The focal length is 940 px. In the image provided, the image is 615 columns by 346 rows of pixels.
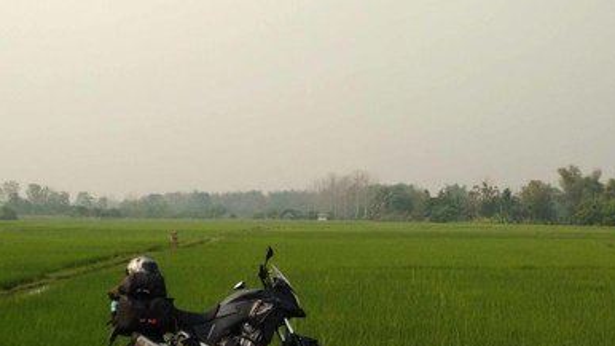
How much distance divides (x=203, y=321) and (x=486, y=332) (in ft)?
23.5

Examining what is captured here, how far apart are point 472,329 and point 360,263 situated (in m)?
18.1

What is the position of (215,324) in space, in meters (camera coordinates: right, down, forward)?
(-0.73, 1.20, 7.55)

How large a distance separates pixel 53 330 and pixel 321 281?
11.3 m

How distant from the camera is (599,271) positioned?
94.8 ft

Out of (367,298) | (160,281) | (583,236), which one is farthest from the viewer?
(583,236)

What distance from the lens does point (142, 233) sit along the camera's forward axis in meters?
65.7

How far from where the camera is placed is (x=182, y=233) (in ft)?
229

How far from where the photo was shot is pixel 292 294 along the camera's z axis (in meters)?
7.73

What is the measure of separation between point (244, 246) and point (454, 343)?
3351 cm

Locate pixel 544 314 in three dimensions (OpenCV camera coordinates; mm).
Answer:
(4111, 2463, 16357)

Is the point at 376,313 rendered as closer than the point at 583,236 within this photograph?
Yes

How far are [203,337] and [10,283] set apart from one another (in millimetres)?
18693

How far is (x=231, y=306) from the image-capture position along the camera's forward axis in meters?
7.60

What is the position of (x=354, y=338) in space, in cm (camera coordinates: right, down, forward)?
(64, 226, 1293)

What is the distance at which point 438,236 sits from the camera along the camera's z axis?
206 feet

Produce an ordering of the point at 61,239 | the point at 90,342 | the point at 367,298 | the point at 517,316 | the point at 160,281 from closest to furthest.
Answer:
the point at 160,281 < the point at 90,342 < the point at 517,316 < the point at 367,298 < the point at 61,239

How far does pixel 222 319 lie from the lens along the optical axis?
298 inches

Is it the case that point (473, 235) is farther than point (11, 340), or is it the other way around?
point (473, 235)

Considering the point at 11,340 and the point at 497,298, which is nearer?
the point at 11,340

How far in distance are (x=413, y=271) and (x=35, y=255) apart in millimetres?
15472

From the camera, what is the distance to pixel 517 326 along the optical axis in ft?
47.8

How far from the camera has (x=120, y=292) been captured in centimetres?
730
